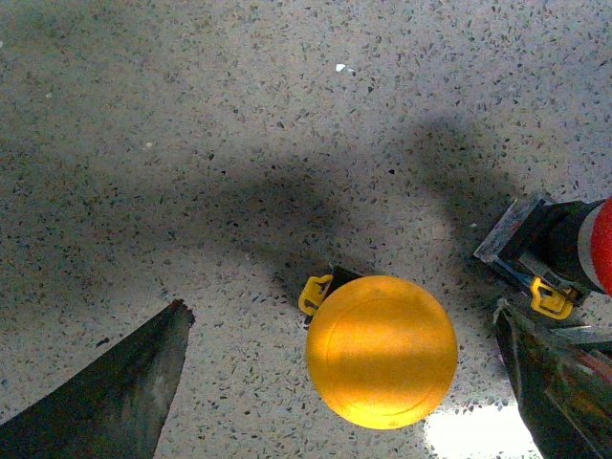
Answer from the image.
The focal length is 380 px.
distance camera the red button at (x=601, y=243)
95 mm

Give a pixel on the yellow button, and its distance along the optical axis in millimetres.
(x=382, y=350), 93 mm

